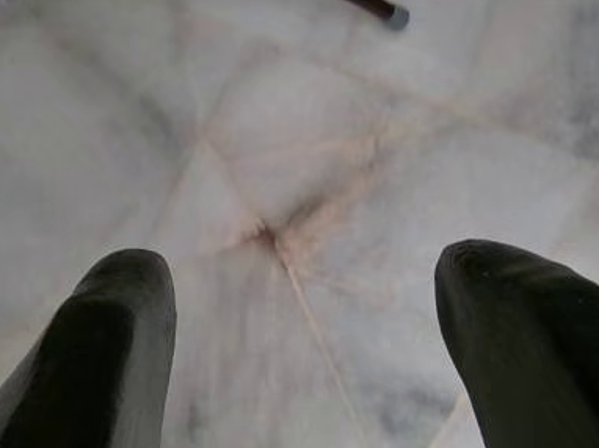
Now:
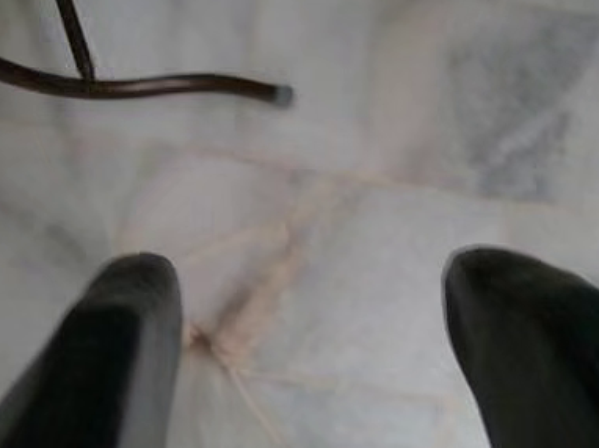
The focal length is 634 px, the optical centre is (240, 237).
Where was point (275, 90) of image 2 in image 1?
[392, 9]
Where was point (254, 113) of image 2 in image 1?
[366, 30]
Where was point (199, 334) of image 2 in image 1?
[266, 228]
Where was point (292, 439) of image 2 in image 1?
[335, 343]
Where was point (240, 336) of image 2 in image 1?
[306, 237]
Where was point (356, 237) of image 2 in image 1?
[441, 168]
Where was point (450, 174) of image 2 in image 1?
[549, 128]
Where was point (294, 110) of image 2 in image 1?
[405, 34]
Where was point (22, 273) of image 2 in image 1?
[108, 137]
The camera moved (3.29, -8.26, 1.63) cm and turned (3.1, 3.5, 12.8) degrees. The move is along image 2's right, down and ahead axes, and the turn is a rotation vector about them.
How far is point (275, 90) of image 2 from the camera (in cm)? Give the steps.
In image 1: (392, 9)
Lens distortion: small
Without the rotation = (392, 9) rotated by (-3.1, -3.5, -12.8) degrees = (301, 26)
Disparity in y = 26 - 90 = -64 px
Pixels from centre = 26 - 237 = -211 px
Depth = (focal length × move down - pixels from centre × move ahead) / disparity = (634 × (-8.26) - (-211) × 1.63) / (-64) = (-5236.84 - (-343.93)) / (-64) = -4892.91 / (-64) = 76.5 cm
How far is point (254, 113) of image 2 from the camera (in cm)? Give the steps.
In image 1: (366, 30)
Lens distortion: small
Without the rotation = (366, 30) rotated by (-3.1, -3.5, -12.8) degrees = (281, 51)
Disparity in y = 51 - 113 = -62 px
Pixels from centre = 51 - 237 = -186 px
Depth = (focal length × move down - pixels from centre × move ahead) / disparity = (634 × (-8.26) - (-186) × 1.63) / (-62) = (-5236.84 - (-303.18)) / (-62) = -4933.66 / (-62) = 79.6 cm
